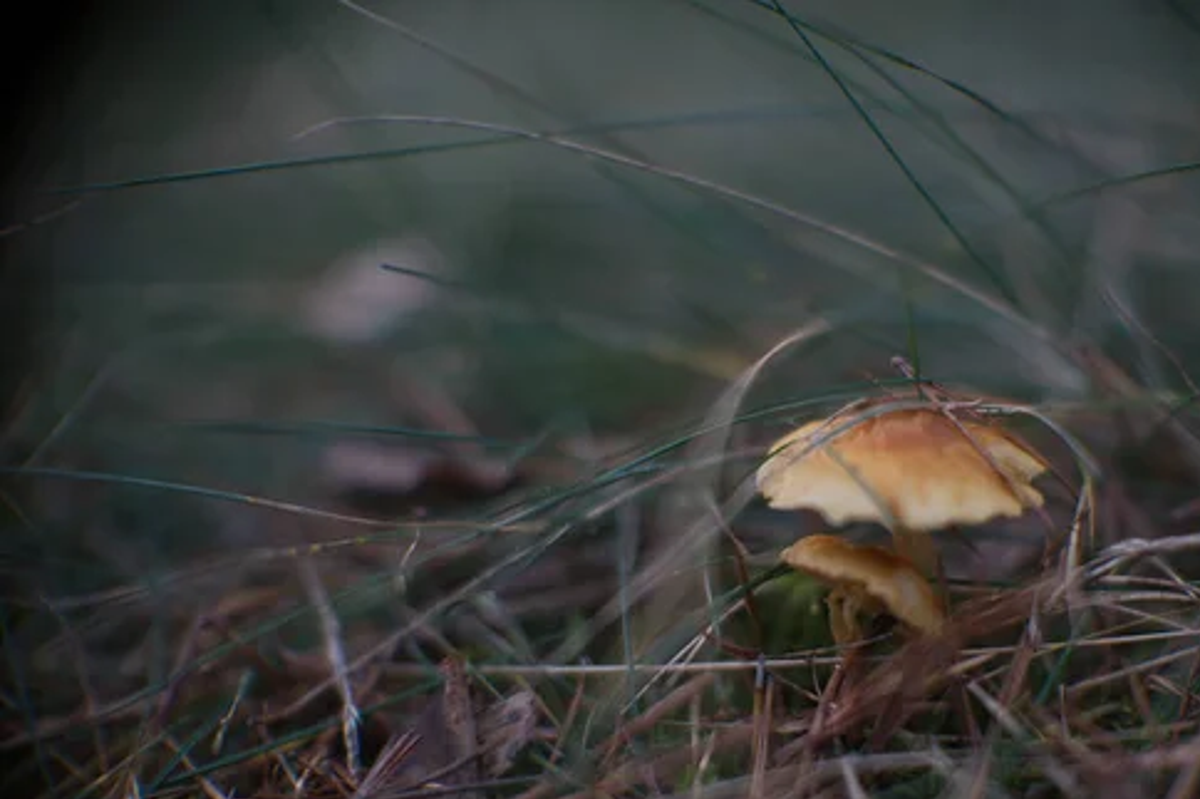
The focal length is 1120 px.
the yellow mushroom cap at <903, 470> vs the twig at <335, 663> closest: yellow mushroom cap
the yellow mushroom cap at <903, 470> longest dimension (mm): 41
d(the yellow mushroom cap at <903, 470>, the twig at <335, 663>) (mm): 104
